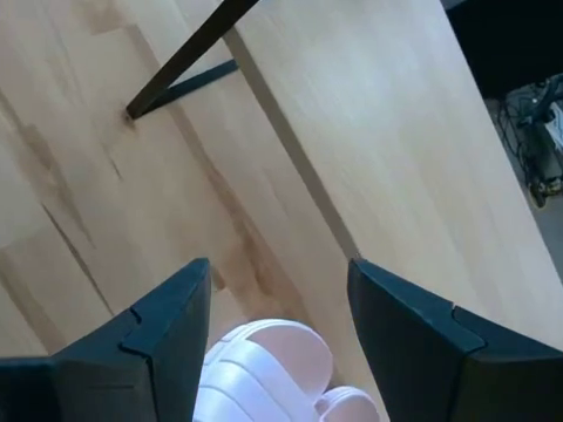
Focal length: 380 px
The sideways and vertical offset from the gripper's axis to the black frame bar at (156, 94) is 75 mm to the left and 39 mm up.
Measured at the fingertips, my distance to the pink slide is 194 mm.
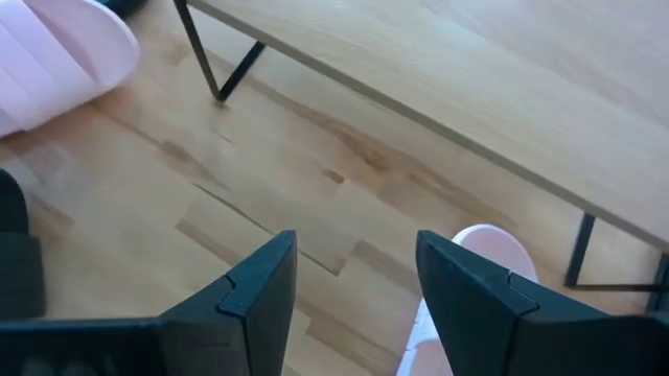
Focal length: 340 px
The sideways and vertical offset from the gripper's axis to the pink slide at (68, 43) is 254 mm to the left and 71 mm up.
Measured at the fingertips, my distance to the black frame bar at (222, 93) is 310 mm.
